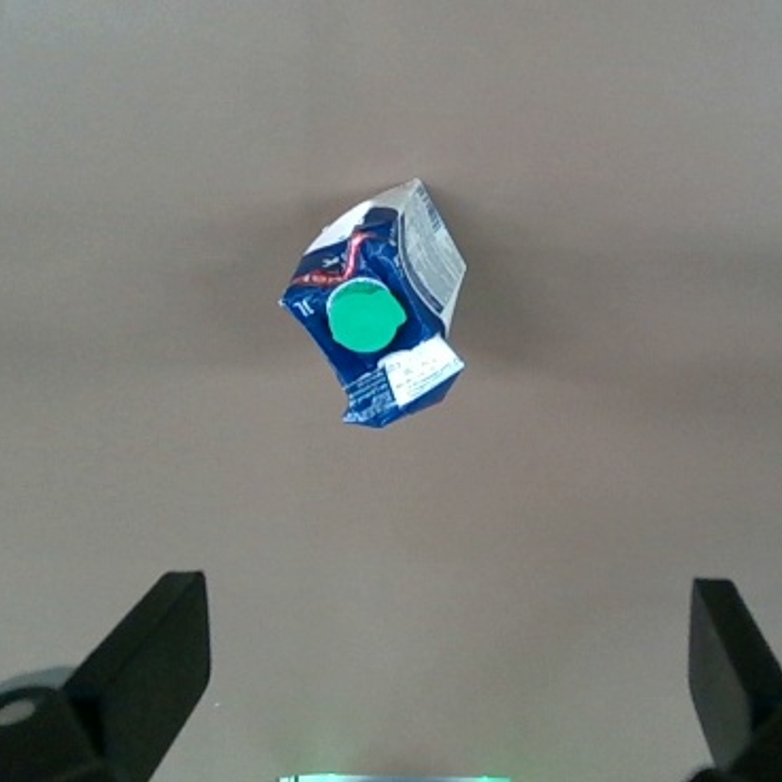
[request] Give the horizontal offset in the image from the fingertips to the green cap at pixel x=367, y=316. Use inches.
[reply] 2.0 inches left.
[request] How far does the green cap at pixel x=367, y=316 lie from the point of view of this shot? Use inches.
[reply] 14.5 inches.
